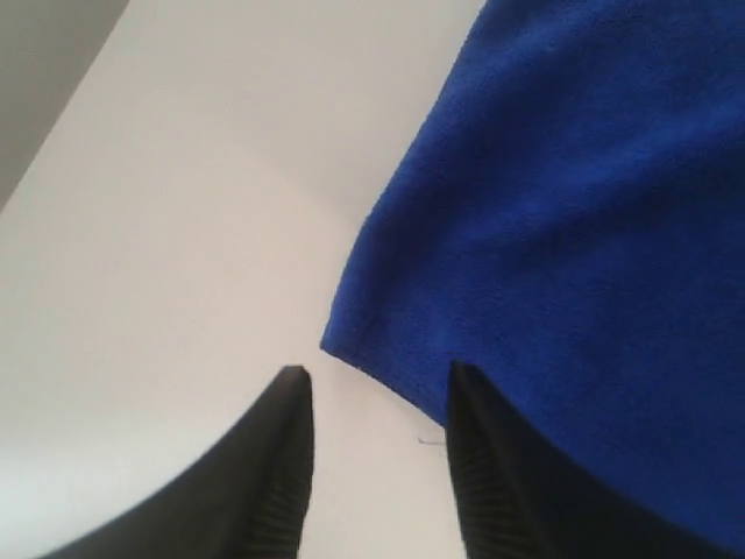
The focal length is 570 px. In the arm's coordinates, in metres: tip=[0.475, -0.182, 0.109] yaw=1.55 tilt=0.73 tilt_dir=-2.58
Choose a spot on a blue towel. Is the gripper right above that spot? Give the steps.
Blue towel: at (552, 239)
Going straight down, the gripper lands at: (490, 401)
Gap right in the picture ≈ 0.025 m
Gap up in the picture ≈ 0.055 m
Picture right, in the arm's axes = (cos(yaw), sin(yaw)) = (cos(1.55), sin(1.55)) = (0.021, 1.000)
Picture up, in the arm's axes = (-sin(yaw), cos(yaw)) = (-1.000, 0.021)
Move = gap right · picture right + gap up · picture up = 0.025 · (0.021, 1.000) + 0.055 · (-1.000, 0.021) = (-0.054, 0.026) m
Goal = tip + move = (0.475, -0.182) + (-0.054, 0.026) = (0.421, -0.156) m
Distance to move = √((-0.054)² + 0.026²) = 0.060 m
Lined up (within 0.02 m)? 0.060 ≥ 0.02, so no
